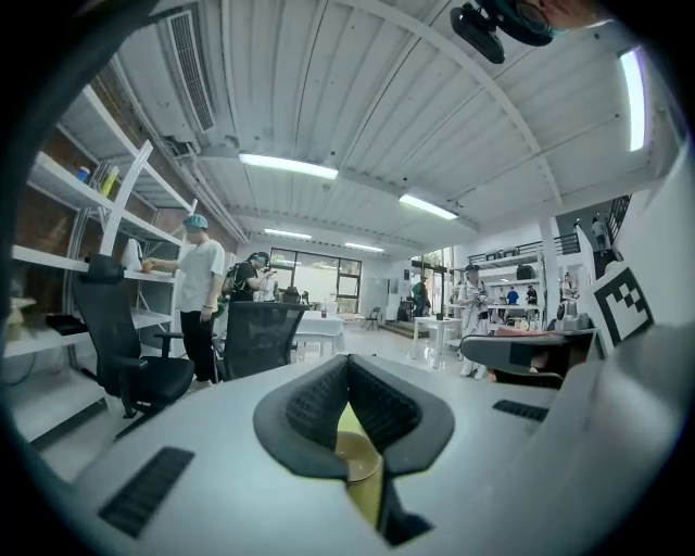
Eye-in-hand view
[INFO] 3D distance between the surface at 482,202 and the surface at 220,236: 5.76 meters
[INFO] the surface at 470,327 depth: 2.05 meters
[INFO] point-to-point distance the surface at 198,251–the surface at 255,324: 0.92 meters
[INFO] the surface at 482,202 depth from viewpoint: 2.47 meters
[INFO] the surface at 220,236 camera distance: 3.41 meters
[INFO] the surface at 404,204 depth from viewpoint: 3.02 meters
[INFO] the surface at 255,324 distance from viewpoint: 0.87 meters
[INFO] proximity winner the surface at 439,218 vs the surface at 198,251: the surface at 198,251
